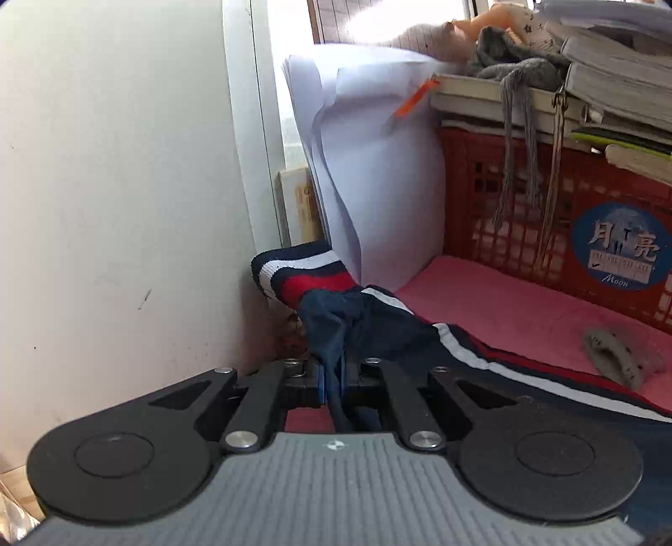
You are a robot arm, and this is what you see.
> Give me the depth of the scuffed white plaster wall near (105, 189).
[a] 0.117 m
[b] 0.255 m
[c] 0.172 m
a
> Compared to the spot at (185, 173), how much farther from the lens is the spot at (568, 247)?
[a] 0.041 m
[b] 0.081 m
b
> distance from camera to the spot at (322, 198)?
[a] 0.093 m
[b] 0.432 m
[c] 0.200 m
c
> In terms of depth, which comes first from the camera: the spot at (513, 194) or the spot at (326, 129)?
[a] the spot at (513, 194)
[b] the spot at (326, 129)
b
> What's the z-distance of the spot at (465, 414) from the camera?
[a] 0.009 m
[b] 0.018 m
[c] 0.034 m
[d] 0.066 m
d
